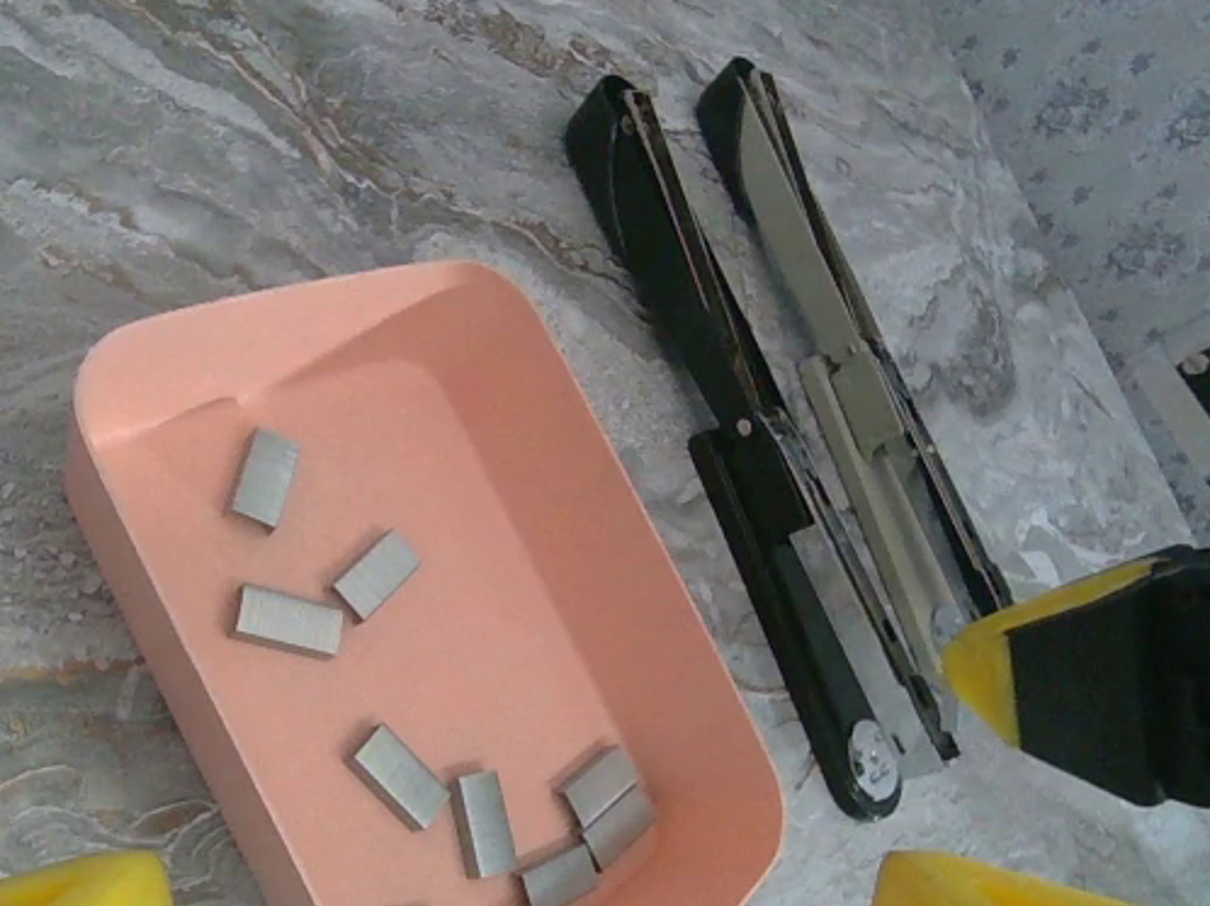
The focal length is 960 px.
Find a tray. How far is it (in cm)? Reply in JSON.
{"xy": [448, 329], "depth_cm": 27.3}
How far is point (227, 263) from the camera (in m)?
0.263
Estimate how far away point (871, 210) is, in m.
0.506
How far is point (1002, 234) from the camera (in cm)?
60.6
